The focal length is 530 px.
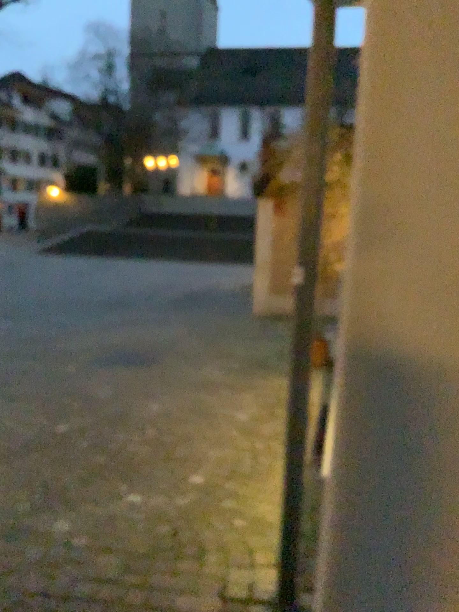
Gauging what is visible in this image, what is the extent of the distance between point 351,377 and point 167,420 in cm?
339

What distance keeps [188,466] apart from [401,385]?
2.67m

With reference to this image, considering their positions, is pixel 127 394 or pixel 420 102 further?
pixel 127 394

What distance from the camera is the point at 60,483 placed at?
9.84ft

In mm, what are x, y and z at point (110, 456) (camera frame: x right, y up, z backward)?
(-755, -1002, -3350)

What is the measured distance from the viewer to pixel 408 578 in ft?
2.44

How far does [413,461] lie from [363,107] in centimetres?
49

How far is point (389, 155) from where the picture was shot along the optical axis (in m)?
0.68

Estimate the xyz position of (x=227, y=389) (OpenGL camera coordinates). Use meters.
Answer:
(-0.01, -0.81, -4.74)

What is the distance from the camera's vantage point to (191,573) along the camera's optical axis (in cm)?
215

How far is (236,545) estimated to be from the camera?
232 centimetres

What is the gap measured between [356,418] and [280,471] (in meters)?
2.45

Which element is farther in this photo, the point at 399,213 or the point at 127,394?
the point at 127,394

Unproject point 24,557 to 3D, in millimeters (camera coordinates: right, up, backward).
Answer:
(-907, -1142, -2330)

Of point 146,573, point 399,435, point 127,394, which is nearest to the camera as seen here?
point 399,435

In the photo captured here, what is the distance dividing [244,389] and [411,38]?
4228 mm

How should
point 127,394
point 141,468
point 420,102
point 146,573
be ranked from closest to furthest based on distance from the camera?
point 420,102
point 146,573
point 141,468
point 127,394

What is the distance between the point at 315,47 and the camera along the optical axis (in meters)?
1.30

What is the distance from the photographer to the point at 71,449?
3.47m

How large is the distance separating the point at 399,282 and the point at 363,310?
66mm

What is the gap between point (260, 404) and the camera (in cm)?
431

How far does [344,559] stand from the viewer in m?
0.77

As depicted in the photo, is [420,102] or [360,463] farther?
[360,463]
